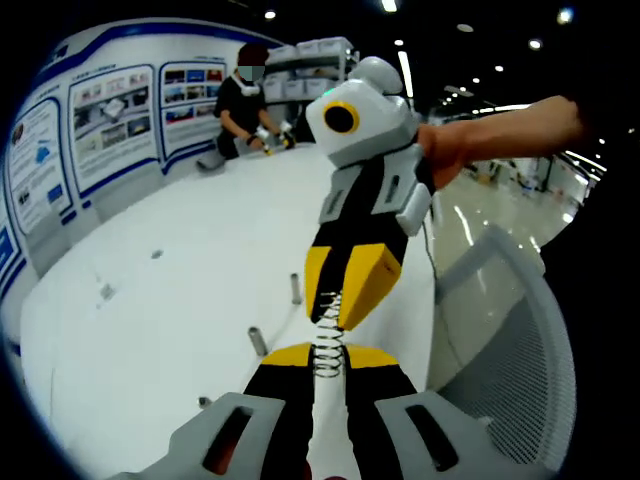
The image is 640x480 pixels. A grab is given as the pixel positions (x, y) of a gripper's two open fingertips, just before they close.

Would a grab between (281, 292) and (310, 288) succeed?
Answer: Yes

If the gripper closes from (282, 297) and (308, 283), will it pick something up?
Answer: Yes

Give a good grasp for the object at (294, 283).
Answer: [[285, 292], [306, 287]]

